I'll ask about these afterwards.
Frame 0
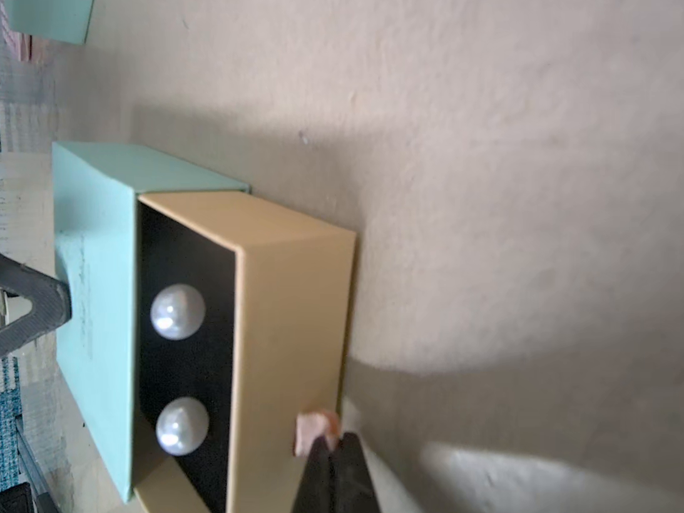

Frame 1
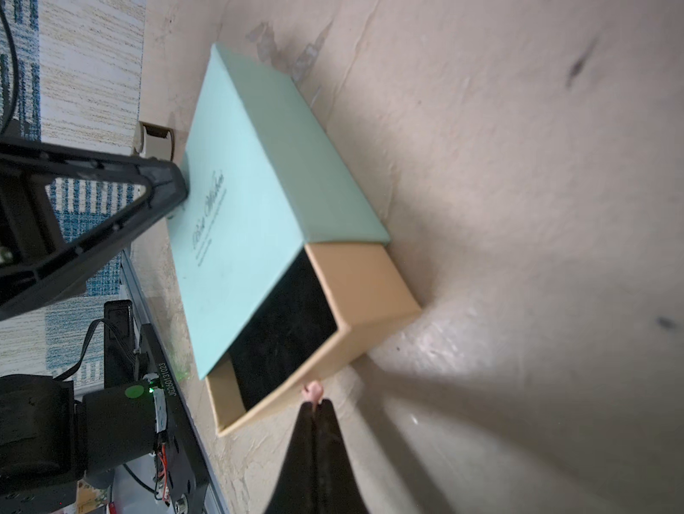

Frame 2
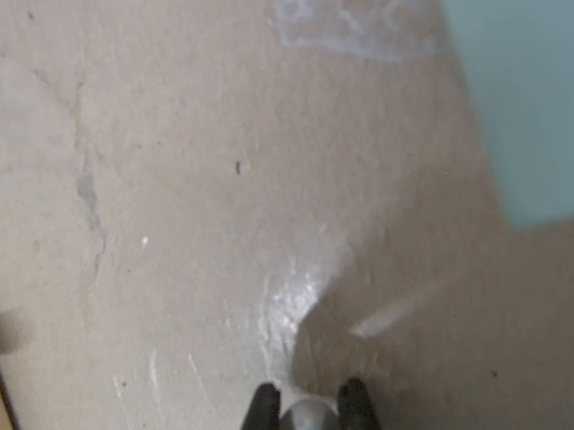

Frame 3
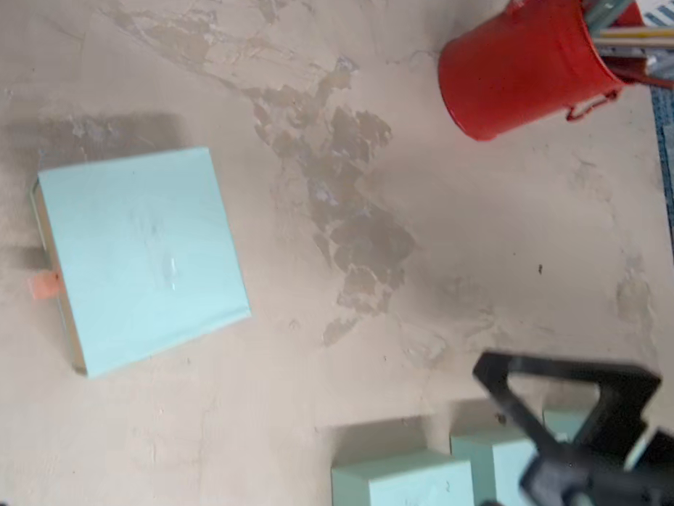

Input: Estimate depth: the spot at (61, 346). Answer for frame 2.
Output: I'd say 14 centimetres.
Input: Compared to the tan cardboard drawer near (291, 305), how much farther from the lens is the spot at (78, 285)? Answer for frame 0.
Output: That's about 7 centimetres.
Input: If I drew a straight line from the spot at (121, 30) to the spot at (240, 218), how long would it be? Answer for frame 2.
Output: ~5 centimetres
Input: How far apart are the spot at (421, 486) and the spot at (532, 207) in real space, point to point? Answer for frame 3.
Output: 29 centimetres or so.
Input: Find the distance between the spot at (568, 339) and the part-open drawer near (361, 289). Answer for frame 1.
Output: 4 centimetres or so.
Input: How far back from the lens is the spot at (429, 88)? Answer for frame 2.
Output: Approximately 7 centimetres.
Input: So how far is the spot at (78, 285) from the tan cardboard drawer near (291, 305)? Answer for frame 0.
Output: Straight line: 11 centimetres.
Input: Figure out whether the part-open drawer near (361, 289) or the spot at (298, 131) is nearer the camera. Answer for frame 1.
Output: That would be the part-open drawer near (361, 289).
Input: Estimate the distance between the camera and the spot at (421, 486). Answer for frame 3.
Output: Approximately 32 centimetres.
